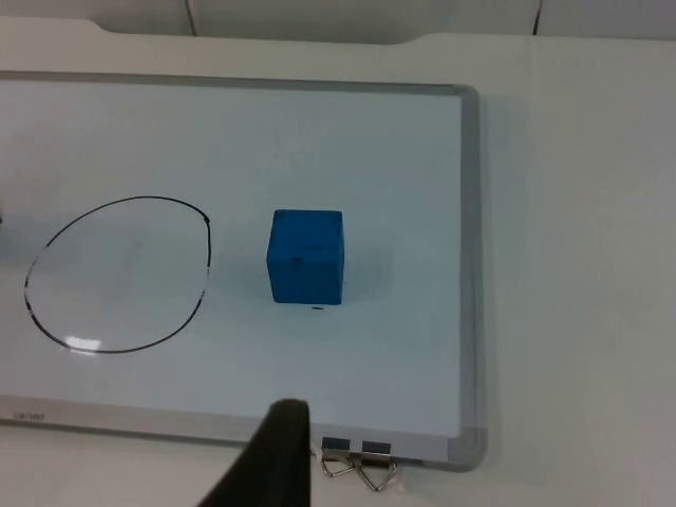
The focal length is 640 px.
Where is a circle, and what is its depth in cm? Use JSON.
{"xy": [116, 284], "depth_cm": 48.7}
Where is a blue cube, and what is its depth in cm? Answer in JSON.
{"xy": [306, 250], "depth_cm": 42.8}
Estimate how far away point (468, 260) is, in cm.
48.2
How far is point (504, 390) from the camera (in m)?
0.415
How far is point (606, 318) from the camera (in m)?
0.447
